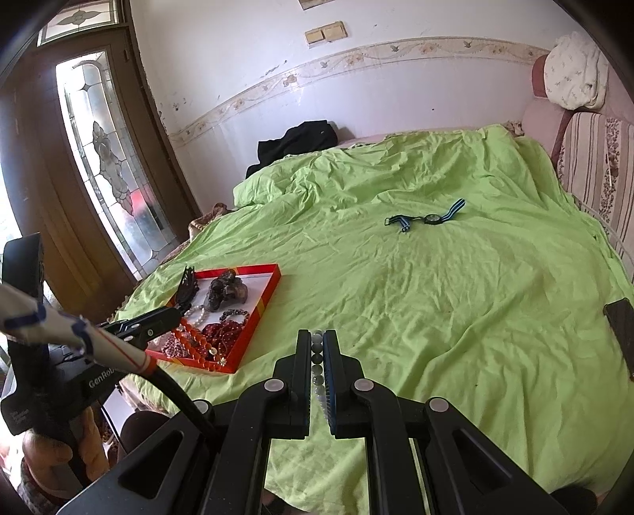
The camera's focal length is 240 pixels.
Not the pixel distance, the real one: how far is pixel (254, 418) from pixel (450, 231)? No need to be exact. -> ~0.55 metres
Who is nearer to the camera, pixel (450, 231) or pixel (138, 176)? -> Pixel (450, 231), it seems.
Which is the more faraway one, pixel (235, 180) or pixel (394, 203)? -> Looks like pixel (235, 180).
